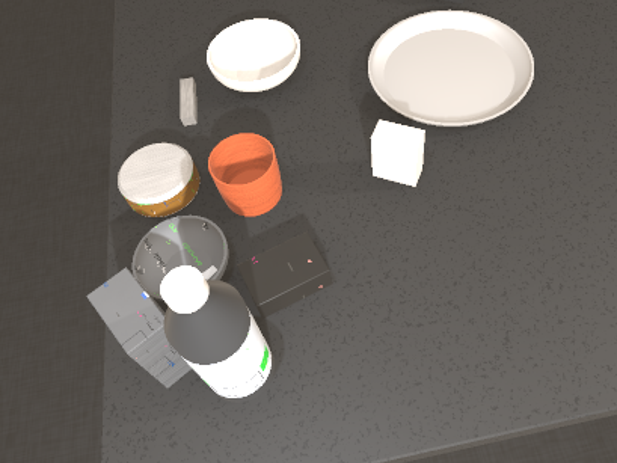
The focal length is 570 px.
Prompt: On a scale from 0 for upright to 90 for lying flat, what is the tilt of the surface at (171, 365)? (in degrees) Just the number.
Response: 0

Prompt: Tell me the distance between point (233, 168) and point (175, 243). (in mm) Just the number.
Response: 107

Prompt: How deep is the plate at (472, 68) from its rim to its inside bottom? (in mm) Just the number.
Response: 14

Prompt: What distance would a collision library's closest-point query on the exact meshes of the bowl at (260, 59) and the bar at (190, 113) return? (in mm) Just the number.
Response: 30

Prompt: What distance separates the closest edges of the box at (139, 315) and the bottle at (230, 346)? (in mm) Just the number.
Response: 8

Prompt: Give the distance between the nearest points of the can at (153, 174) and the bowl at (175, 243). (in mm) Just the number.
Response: 26

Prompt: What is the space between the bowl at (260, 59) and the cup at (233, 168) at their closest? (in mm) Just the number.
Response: 97

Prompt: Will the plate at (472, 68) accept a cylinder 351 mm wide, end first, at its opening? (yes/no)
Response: no

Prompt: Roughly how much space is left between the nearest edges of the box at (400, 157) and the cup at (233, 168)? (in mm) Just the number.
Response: 101

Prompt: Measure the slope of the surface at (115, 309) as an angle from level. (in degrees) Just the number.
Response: 0

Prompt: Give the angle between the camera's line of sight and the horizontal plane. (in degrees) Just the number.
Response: 58

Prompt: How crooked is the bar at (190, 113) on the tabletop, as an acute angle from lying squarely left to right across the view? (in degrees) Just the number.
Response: 83

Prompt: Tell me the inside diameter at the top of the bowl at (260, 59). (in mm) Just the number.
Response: 111

